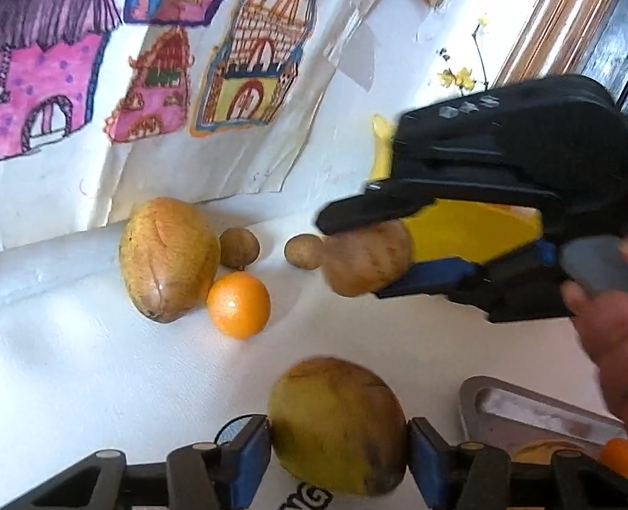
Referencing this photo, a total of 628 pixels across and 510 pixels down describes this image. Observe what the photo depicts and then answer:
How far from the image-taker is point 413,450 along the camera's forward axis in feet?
0.390

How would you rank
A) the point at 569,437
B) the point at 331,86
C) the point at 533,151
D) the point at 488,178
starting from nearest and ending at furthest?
the point at 533,151
the point at 488,178
the point at 569,437
the point at 331,86

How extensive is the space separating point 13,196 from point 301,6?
190 millimetres

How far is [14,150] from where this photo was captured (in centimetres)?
14.4

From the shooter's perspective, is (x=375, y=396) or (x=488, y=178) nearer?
(x=375, y=396)

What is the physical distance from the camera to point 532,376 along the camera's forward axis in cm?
32.3

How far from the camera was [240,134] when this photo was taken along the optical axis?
265 mm

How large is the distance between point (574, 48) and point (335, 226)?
1.350ft

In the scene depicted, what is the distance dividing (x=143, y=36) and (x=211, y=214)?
5.73 inches

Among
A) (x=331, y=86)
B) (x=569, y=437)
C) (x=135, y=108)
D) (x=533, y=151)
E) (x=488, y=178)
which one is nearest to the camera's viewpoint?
(x=533, y=151)

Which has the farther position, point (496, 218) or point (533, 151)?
point (496, 218)

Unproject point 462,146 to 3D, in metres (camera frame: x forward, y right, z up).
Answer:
(0.151, 0.053, 0.041)

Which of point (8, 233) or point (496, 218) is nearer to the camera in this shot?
point (8, 233)

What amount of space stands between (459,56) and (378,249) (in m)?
0.341

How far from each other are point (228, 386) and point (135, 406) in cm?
4.8

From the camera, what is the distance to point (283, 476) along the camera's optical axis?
0.167 meters

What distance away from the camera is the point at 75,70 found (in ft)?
0.493

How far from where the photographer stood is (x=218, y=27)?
19.9 cm

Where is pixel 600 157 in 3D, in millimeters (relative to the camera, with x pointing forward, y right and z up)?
(126, 96, 37)

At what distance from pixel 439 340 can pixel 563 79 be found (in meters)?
0.226

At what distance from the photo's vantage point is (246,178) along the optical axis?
306 mm

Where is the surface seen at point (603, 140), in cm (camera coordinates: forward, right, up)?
(12.1, 9.5, 4.2)

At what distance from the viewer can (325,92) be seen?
1.085 feet
